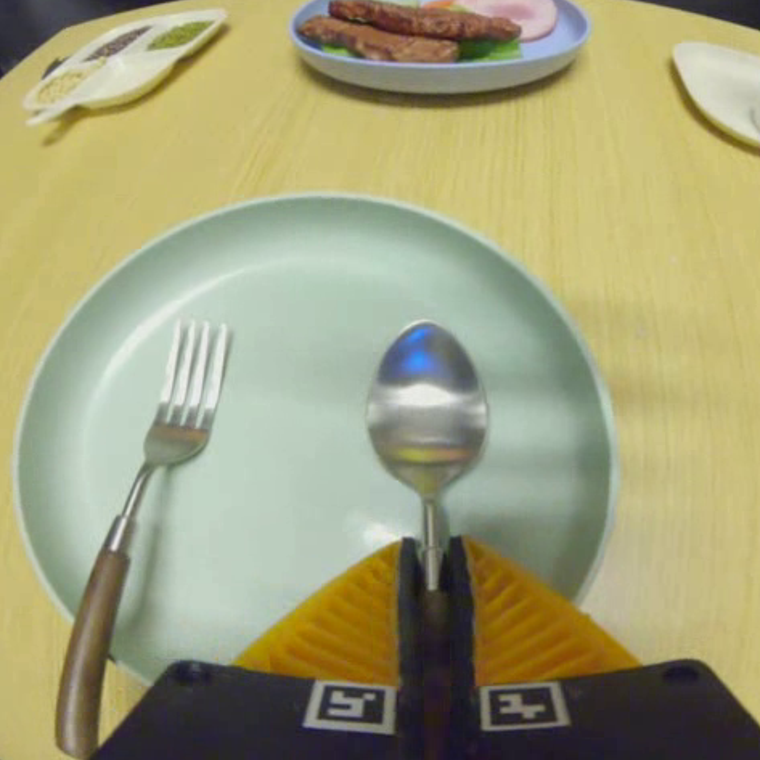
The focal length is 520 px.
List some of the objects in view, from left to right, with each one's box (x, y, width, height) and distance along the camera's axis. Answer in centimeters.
light green plate: [14, 194, 603, 487]; 16.2 cm
white divided sauce dish: [22, 8, 205, 117]; 32.5 cm
fork with brown handle: [56, 320, 174, 440]; 17.6 cm
brown sausage: [299, 16, 159, 47]; 27.5 cm

